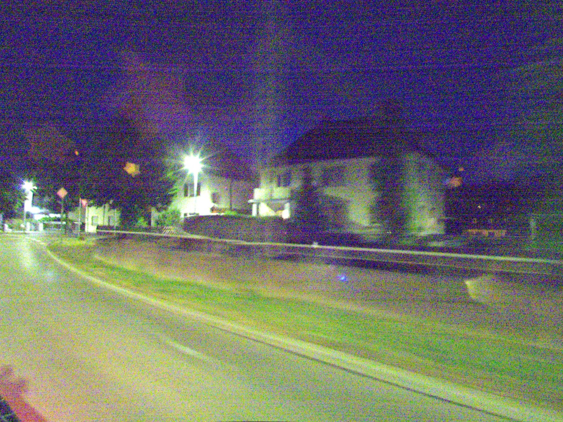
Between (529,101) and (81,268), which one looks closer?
(529,101)

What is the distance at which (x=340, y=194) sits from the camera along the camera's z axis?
25.3m

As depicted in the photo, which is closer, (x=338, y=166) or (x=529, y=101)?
(x=529, y=101)

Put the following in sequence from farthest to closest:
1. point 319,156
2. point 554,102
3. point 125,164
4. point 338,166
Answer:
point 319,156 > point 338,166 > point 125,164 > point 554,102

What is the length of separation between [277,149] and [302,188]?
687 inches

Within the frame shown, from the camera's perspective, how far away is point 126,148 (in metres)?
19.0

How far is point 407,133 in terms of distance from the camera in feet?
44.3

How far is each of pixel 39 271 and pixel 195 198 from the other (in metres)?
24.6

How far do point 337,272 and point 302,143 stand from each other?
1786 centimetres

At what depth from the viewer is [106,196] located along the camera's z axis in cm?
1919

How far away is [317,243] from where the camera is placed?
14.2 meters

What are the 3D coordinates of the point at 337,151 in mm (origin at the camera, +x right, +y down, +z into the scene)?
(4146, -4348, 26700)

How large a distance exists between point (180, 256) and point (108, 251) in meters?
3.96

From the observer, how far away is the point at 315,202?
24260 millimetres

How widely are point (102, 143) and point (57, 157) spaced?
20.0 meters

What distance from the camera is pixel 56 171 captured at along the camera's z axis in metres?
33.3

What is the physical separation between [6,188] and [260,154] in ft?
140

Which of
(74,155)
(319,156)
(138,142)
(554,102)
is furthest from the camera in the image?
(74,155)

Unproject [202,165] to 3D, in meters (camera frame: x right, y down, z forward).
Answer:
(-8.22, -4.60, 36.18)

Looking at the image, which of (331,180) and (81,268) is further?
(331,180)

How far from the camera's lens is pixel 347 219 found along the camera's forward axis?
2494 centimetres

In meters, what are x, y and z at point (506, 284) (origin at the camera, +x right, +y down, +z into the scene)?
(7.03, 2.25, 11.54)

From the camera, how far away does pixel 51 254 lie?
1386cm
